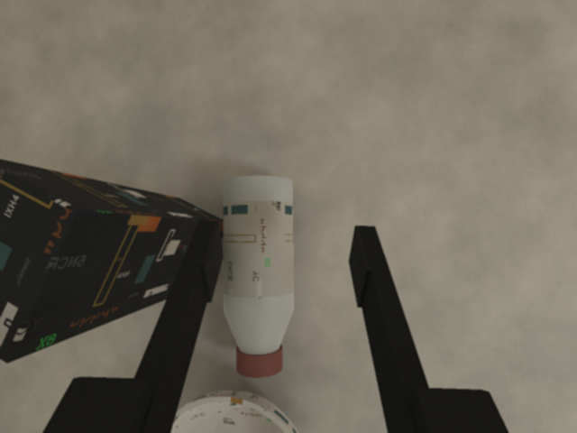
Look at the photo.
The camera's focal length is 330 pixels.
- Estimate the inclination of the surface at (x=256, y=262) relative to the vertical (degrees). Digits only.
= 80
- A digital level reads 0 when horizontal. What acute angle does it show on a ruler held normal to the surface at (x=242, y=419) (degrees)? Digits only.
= 90
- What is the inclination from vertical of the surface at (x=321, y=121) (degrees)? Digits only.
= 90
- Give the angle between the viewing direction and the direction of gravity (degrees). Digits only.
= 9
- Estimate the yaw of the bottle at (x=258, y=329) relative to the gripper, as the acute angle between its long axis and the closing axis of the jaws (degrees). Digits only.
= 87
